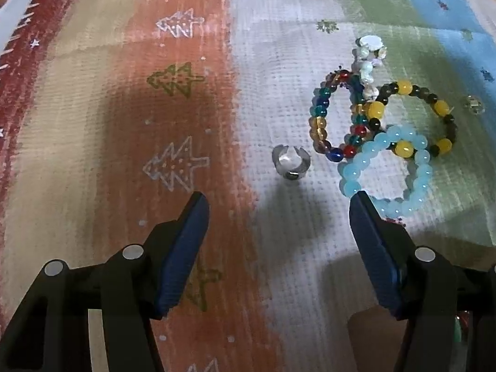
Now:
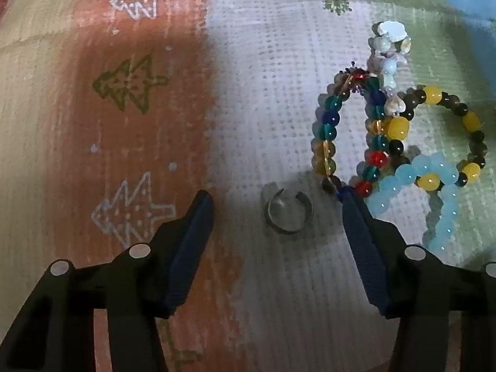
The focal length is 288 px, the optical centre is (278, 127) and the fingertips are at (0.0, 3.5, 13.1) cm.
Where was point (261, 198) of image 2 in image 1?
[272, 154]
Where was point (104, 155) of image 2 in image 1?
[155, 126]
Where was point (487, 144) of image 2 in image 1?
[458, 125]
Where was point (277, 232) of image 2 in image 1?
[284, 177]
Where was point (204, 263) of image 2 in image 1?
[228, 197]
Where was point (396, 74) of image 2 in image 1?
[373, 72]
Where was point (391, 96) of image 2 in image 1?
[367, 85]
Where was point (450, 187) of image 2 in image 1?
[422, 152]
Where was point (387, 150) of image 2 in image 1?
[368, 126]
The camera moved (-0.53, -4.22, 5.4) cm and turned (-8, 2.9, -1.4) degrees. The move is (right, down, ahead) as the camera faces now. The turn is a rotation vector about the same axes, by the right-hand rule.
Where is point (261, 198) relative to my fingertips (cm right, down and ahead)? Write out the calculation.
In image 1: (272, 154)
Lens distortion: small
Corrected for the turn = (272, 154) rotated by (8, -2.9, 1.4) degrees = (257, 113)
Disparity in y = 113 − 198 = -85 px
Pixels from centre = 113 − 127 = -14 px
Depth = (focal length × move down − pixels from centre × move ahead) / disparity = (288 × (-4.22) − (-14) × 5.4) / (-85) = (-1215.36 − (-75.6)) / (-85) = -1139.76 / (-85) = 13.4 cm
Right of the camera = (x − centre x) × depth / focal length = (261 − 278) × 13.4 / 288 = -0.8 cm
Down from the camera = (y − centre y) × depth / focal length = (198 − 127) × 13.4 / 288 = 3.3 cm
Offset = (right, down, depth) − fingertips = (-0.8, 3.3, 13.4) − (0.0, 3.5, 13.1) = (-0.8, -0.2, 0.3) cm
If I closed now, would that point be between the fingertips? yes
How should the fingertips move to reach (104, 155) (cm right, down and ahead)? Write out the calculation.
In image 1: (155, 126)
Lens distortion: noticeable, but triangulation still works here
Corrected for the turn = (155, 126) rotated by (8, -2.9, 1.4) degrees = (136, 82)
Disparity in y = 82 − 155 = -73 px
Pixels from centre = 82 − 127 = -45 px
Depth = (focal length × move down − pixels from centre × move ahead) / disparity = (288 × (-4.22) − (-45) × 5.4) / (-73) = (-1215.36 − (-243)) / (-73) = -972.36 / (-73) = 13.3 cm
Right of the camera ≈ -9.3 cm
Down from the camera ≈ 1.5 cm
Offset = (right, down, depth) − fingertips = (-9.3, 1.5, 13.3) − (0.0, 3.5, 13.1) = (-9.3, -2.0, 0.2) cm
If I closed now, would that point be between the fingertips? no
